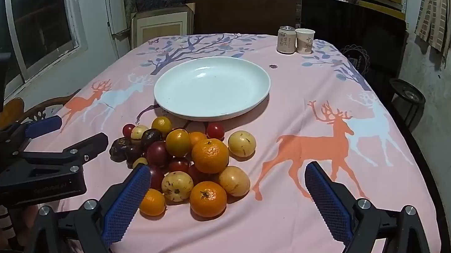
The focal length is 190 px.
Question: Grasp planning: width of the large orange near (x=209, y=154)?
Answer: Roughly 1.8in.

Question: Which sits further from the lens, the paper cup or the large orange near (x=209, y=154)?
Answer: The paper cup.

